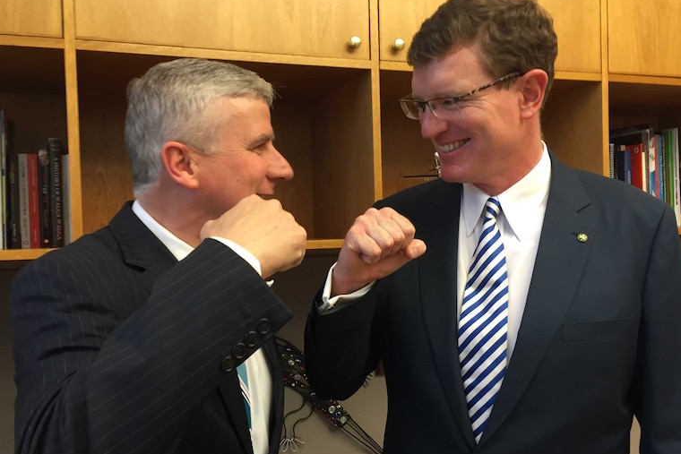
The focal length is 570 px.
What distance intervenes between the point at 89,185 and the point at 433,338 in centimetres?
120

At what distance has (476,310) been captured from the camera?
1.07 metres

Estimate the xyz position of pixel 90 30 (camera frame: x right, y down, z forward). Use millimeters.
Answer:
(-588, -460, 1320)

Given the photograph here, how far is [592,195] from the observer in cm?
116

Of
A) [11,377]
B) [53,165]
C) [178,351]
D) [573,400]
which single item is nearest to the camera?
[178,351]

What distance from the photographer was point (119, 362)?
2.23ft

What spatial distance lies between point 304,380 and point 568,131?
1.21 m

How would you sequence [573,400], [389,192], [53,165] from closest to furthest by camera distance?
[573,400]
[53,165]
[389,192]

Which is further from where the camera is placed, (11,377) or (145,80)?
(11,377)

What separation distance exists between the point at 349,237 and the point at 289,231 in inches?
6.1

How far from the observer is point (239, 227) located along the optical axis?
81 centimetres

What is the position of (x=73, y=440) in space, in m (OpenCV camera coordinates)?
(-0.32, 0.25, 0.68)

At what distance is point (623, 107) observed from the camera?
2.22 meters

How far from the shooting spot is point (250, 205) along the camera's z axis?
842mm

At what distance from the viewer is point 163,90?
3.46 ft

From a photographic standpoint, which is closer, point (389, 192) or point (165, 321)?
point (165, 321)

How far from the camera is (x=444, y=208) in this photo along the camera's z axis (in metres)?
1.19

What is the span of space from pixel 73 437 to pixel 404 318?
63cm

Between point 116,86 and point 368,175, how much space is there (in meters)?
0.78

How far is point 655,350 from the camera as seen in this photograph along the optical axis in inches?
41.7

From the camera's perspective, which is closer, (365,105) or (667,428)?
(667,428)

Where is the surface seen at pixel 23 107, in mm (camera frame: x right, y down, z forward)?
(-940, -356, 1669)

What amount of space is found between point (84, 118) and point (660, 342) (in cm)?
163
